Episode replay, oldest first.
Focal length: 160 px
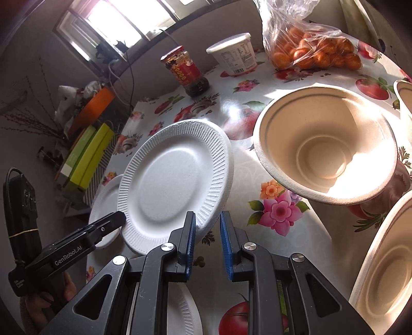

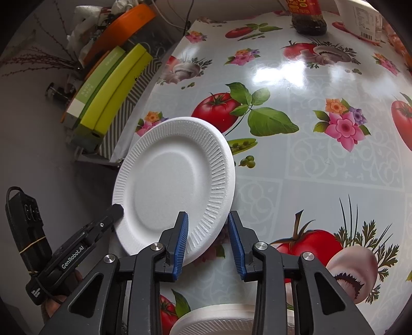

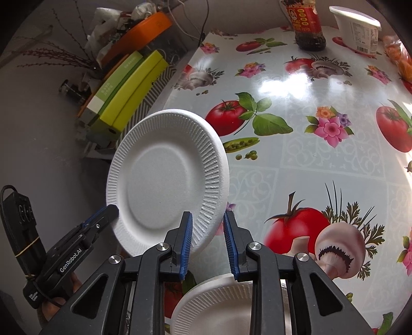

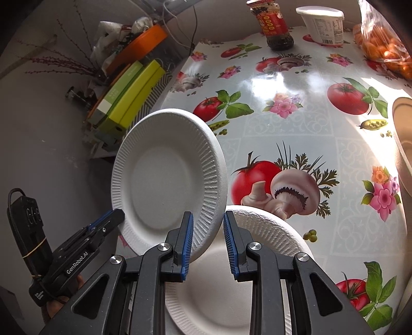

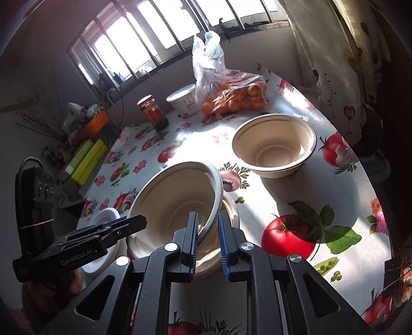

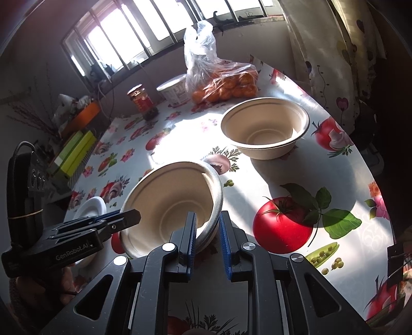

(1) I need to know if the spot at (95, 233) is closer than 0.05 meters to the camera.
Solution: no
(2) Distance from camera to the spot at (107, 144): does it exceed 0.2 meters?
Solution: yes
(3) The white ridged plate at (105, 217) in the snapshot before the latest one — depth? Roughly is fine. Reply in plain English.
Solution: Maybe 0.33 meters.
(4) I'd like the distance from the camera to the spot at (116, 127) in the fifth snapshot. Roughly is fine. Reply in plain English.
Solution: Roughly 0.83 meters from the viewpoint.
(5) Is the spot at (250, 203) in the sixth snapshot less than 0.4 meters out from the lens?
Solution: yes
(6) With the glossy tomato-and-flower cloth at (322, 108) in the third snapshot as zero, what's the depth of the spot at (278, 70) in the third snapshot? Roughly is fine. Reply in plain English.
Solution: About 0.06 meters further away.
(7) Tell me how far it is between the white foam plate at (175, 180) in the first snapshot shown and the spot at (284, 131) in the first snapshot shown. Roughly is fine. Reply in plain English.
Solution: I get 0.13 meters.
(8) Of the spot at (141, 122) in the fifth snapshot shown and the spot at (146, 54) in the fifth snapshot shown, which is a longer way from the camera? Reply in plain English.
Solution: The spot at (141, 122) in the fifth snapshot shown.
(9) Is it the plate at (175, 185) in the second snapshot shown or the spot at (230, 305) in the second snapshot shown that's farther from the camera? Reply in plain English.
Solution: The plate at (175, 185) in the second snapshot shown is more distant.
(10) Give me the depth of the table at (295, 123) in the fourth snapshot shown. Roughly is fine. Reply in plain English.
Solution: 0.17 meters, roughly.
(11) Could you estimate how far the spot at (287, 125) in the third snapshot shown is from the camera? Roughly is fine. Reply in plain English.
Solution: That's 0.16 meters.
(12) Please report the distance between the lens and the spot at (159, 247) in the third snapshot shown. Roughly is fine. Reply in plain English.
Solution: It's roughly 0.08 meters from the lens.
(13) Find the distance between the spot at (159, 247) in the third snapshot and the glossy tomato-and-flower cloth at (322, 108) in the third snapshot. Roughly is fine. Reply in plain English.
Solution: Best guess: 0.21 meters.
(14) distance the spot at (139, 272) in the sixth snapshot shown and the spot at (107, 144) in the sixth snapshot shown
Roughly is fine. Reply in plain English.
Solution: Roughly 0.69 meters.
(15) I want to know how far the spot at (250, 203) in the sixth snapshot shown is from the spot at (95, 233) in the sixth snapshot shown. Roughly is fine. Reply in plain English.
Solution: Looks like 0.17 meters.
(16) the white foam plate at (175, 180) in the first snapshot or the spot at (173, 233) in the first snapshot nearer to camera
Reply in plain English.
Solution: The spot at (173, 233) in the first snapshot, I think.
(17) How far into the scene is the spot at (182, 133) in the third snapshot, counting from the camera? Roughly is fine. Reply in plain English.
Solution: Around 0.15 meters.
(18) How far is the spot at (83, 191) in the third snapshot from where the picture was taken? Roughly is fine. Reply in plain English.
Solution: 0.75 meters or so.
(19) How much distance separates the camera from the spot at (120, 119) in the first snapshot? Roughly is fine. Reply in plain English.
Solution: The spot at (120, 119) in the first snapshot sits about 0.63 meters away.
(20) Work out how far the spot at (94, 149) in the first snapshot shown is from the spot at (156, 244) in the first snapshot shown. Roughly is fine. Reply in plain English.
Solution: Close to 0.50 meters.
